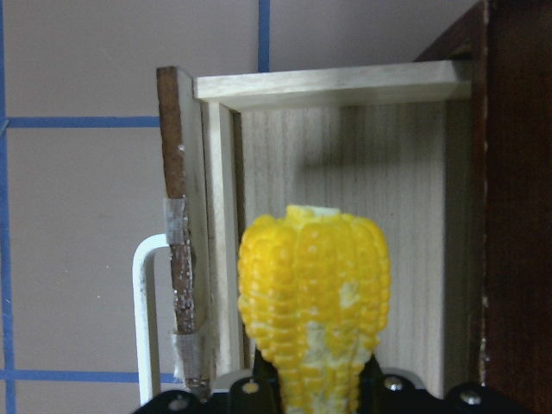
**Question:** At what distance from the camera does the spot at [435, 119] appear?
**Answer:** 9.6 inches

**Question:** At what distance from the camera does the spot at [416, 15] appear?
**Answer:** 13.4 inches

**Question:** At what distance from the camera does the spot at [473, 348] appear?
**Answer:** 6.7 inches

